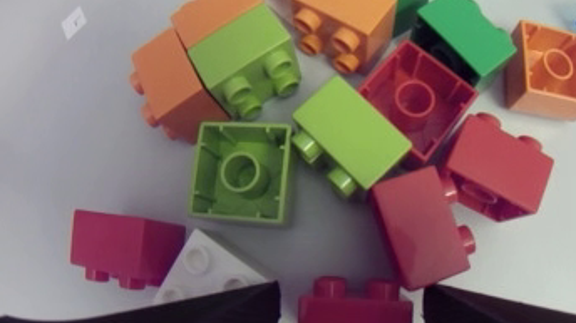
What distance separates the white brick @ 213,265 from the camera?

11.9 cm

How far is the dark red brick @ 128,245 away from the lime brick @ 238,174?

4.4 cm

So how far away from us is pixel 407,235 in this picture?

9.8 cm

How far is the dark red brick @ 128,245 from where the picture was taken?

11.2 cm

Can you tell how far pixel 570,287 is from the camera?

11.0 cm

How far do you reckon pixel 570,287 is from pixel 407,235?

8.0 cm

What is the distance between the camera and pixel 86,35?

17.9 cm

